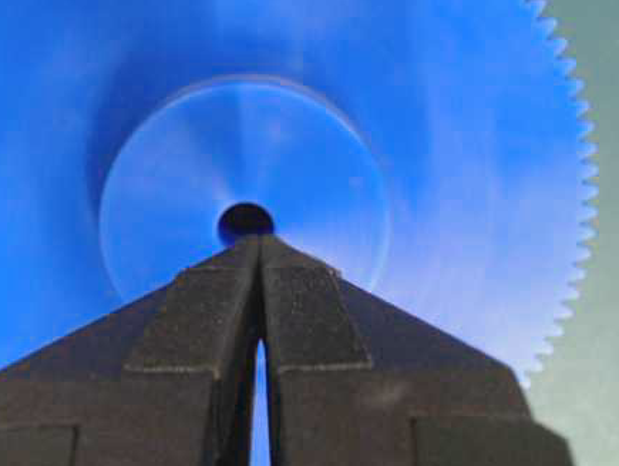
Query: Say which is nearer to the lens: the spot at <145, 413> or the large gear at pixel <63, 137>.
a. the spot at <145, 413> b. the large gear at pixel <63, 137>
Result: a.
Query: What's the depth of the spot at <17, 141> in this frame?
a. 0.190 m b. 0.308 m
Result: a.
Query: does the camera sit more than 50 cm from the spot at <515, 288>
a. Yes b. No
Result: b.
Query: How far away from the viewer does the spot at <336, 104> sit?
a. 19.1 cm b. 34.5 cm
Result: a.
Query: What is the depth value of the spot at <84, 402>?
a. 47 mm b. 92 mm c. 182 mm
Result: b.
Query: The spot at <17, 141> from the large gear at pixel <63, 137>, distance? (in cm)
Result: 1.0 cm
